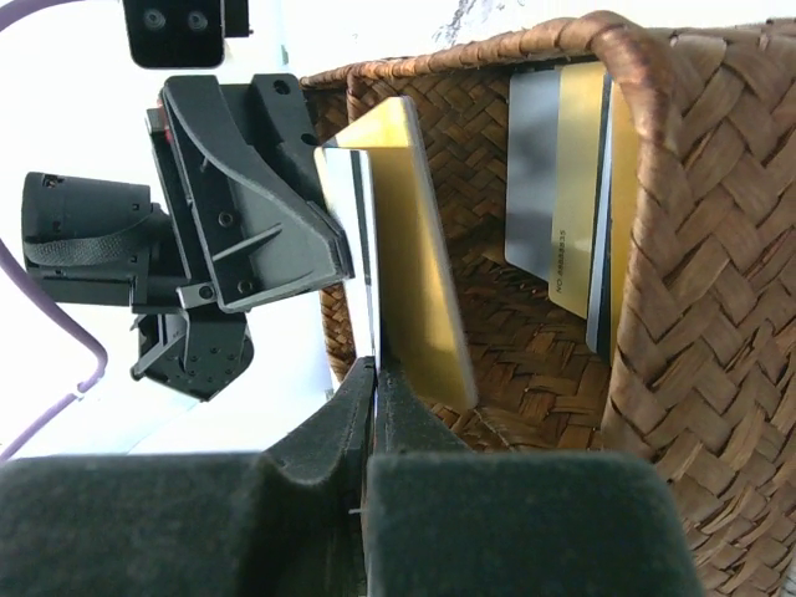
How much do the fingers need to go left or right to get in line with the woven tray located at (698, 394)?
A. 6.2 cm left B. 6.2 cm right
B. 6.2 cm right
